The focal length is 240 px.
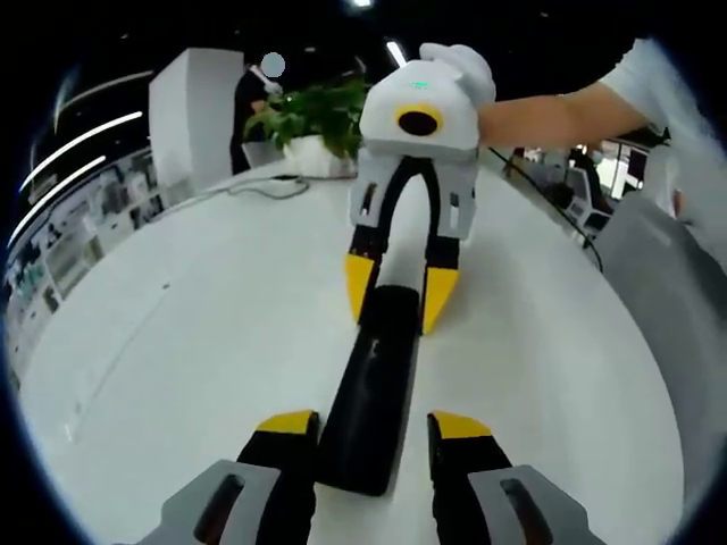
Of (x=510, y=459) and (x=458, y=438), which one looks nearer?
(x=458, y=438)

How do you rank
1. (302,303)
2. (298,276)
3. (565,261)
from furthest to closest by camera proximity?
(565,261), (298,276), (302,303)

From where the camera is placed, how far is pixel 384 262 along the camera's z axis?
0.25 metres

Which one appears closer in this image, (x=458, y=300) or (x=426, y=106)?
(x=426, y=106)

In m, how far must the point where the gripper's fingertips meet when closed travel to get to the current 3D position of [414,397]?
0.03

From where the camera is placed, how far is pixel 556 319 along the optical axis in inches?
7.11

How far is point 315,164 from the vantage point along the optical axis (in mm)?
562

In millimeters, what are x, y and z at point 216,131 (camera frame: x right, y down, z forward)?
(-1688, -1707, 1680)

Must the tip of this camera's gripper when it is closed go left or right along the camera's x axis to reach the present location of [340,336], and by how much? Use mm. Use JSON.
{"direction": "left", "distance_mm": 24}

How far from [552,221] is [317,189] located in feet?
1.73

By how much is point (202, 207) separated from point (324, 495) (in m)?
0.68

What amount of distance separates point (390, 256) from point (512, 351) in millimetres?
160

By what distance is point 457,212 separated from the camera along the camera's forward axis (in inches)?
6.08

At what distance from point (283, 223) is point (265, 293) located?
0.576ft

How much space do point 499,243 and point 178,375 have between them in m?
0.38

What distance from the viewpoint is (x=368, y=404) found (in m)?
0.11

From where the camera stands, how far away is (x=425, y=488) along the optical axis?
0.09 metres

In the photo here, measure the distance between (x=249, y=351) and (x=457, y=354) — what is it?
0.496ft

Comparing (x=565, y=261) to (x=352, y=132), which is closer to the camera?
(x=565, y=261)

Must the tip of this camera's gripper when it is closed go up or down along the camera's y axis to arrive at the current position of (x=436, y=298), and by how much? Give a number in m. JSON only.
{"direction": "up", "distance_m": 0.047}

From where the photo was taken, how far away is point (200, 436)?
0.10 m

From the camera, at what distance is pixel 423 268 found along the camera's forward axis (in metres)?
0.24

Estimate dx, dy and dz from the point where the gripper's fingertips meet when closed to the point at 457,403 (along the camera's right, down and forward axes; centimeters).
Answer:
(5.2, 1.7, 0.5)

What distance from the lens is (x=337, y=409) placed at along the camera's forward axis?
11.2 centimetres

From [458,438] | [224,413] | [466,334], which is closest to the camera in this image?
[458,438]

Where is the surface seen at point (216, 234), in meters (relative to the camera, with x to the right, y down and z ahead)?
(-0.269, -0.098, 0.331)

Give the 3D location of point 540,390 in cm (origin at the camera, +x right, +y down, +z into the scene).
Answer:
(11.4, 6.7, 12.9)
